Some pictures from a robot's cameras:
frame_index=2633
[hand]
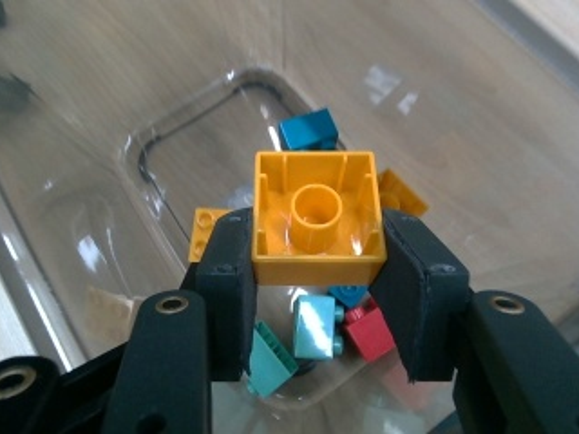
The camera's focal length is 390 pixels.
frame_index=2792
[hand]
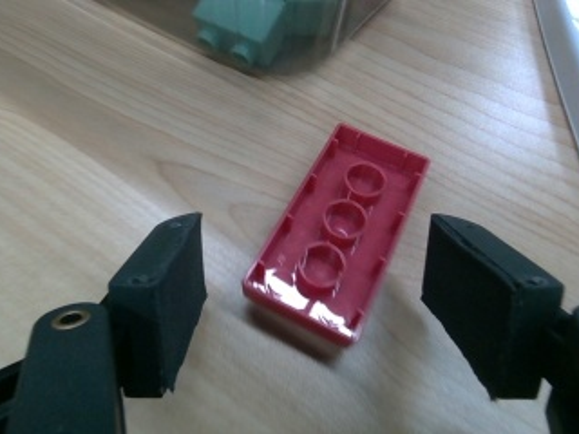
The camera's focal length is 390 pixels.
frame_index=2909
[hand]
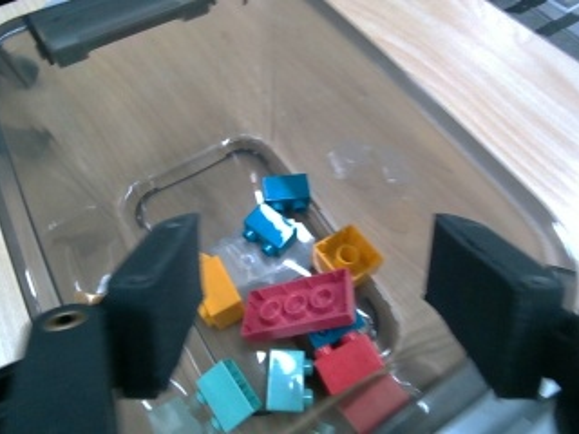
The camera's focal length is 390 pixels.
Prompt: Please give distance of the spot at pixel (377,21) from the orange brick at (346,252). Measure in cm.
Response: Roughly 26.1 cm in a straight line.

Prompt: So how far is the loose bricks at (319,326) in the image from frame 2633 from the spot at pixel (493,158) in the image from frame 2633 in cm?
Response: The distance is about 15.1 cm.

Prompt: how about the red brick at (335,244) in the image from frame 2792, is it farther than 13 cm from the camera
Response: no

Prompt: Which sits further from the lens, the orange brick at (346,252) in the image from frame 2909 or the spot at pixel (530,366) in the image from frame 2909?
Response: The orange brick at (346,252) in the image from frame 2909, I'd say.

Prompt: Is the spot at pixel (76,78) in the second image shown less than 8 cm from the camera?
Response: no

